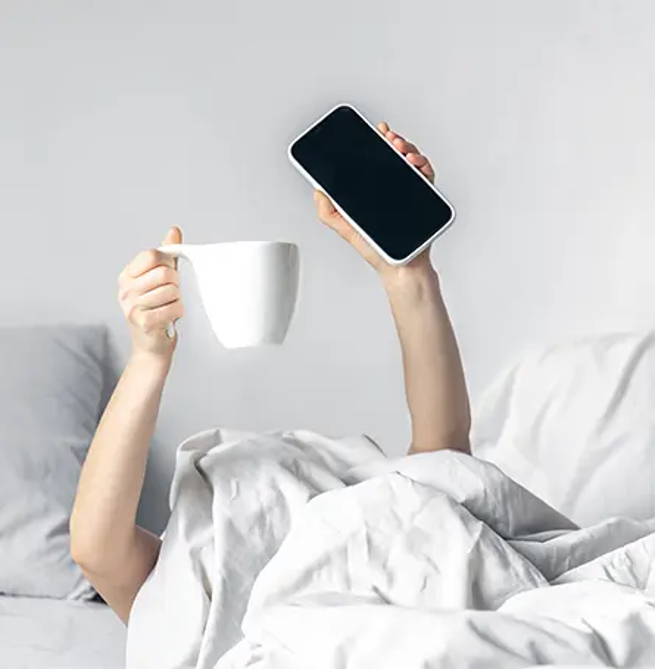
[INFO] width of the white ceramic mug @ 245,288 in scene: 0.09 m.
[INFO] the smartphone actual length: 0.16 m.
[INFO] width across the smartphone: 0.08 m.
